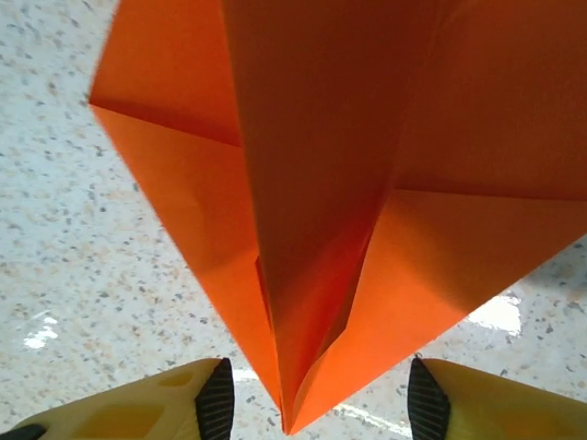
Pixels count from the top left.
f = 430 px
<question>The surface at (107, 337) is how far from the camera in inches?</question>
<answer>7 inches.</answer>
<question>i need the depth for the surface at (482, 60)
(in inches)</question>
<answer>3 inches.</answer>
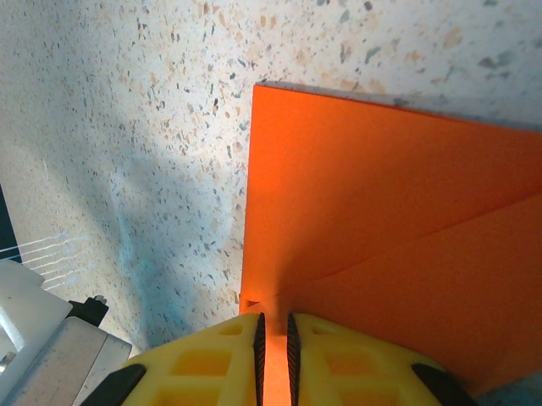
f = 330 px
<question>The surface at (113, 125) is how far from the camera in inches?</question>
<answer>6 inches.</answer>
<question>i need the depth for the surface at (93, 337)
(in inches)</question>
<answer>4 inches.</answer>
